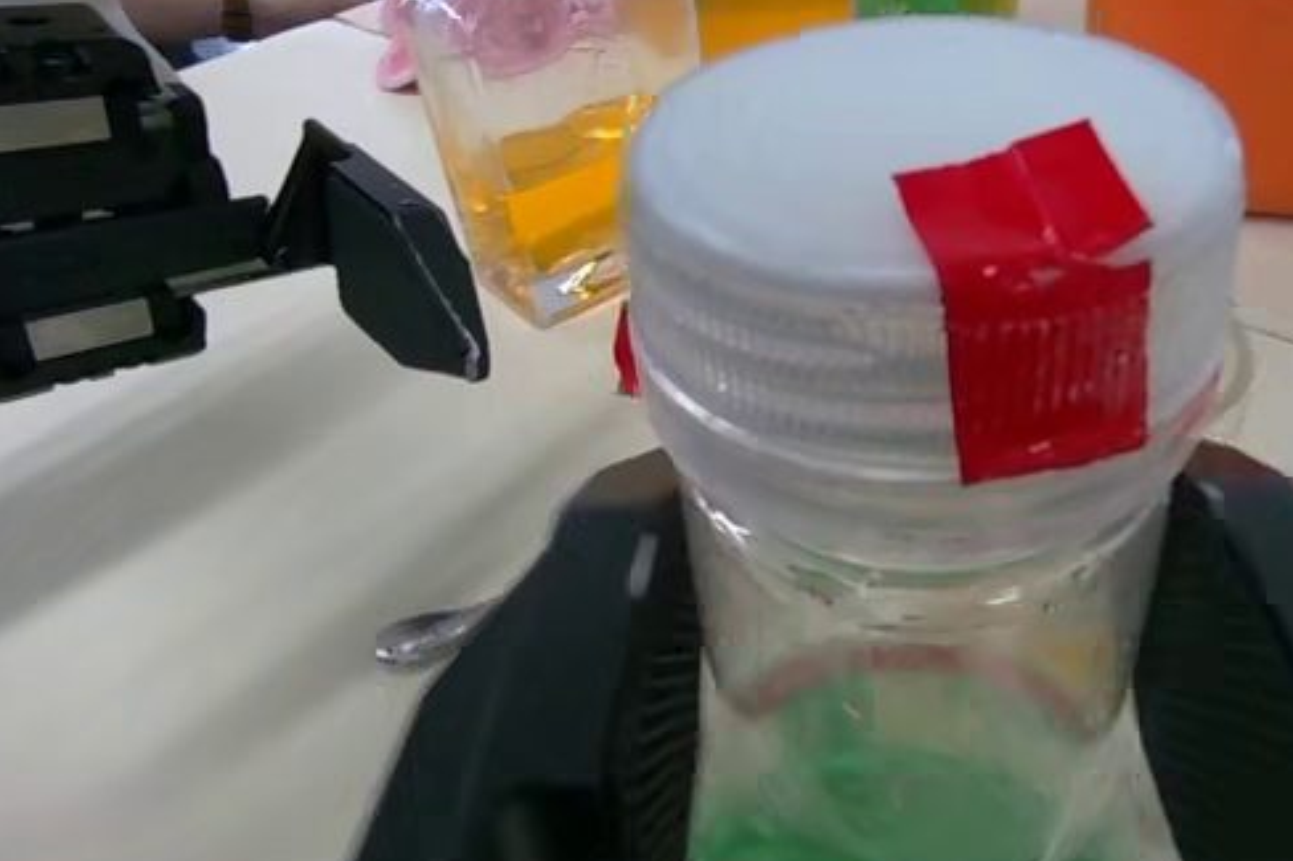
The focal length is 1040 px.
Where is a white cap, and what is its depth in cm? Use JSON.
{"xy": [785, 292], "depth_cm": 5.8}
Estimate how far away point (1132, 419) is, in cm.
6.2
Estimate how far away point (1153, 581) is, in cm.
8.0
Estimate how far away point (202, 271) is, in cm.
18.1
